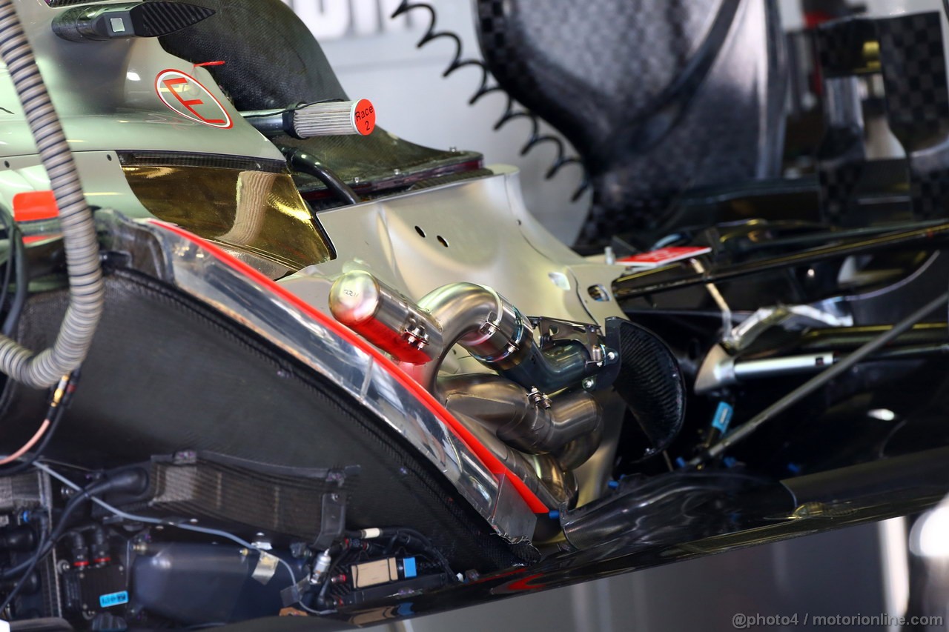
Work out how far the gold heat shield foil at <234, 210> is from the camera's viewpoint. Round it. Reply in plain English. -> The camera is 7 ft from the gold heat shield foil at <234, 210>.
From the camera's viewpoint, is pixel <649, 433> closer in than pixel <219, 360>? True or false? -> False.
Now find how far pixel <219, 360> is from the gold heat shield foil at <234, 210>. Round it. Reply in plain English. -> Looks like 1 ft.
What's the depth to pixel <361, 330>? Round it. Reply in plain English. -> 6 ft from the camera.
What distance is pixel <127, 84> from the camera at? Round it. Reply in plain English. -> It's roughly 7 ft from the lens.
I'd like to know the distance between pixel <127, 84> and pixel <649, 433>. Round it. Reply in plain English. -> It comes to 3 ft.
